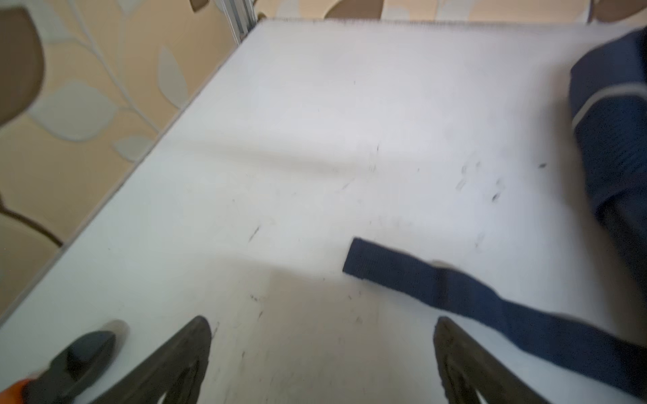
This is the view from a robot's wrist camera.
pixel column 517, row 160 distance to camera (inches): 7.4
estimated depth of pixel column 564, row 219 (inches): 6.2
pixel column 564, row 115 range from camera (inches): 8.1
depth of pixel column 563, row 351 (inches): 4.7
